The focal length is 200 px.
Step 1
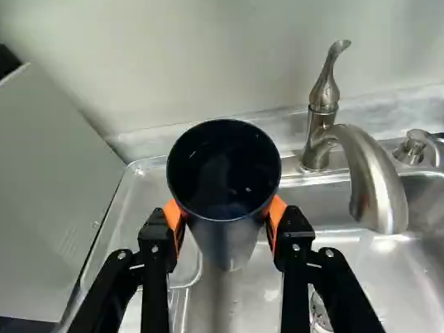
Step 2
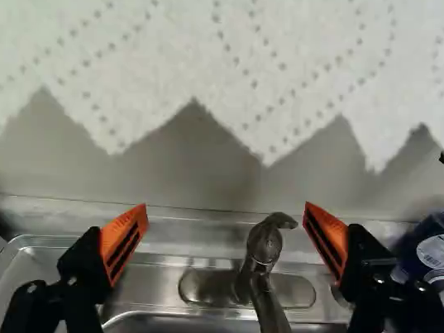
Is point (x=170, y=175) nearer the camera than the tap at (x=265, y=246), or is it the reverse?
The tap at (x=265, y=246)

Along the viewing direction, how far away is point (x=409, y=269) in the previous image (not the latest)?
46.1 centimetres

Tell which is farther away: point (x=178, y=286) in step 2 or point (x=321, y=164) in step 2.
Point (x=178, y=286) in step 2

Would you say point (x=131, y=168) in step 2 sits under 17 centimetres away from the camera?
No

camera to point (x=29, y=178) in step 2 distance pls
35.7 centimetres

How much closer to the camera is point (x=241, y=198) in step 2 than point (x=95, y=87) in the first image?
6.2 centimetres

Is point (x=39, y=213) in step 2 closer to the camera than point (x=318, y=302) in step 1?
Yes

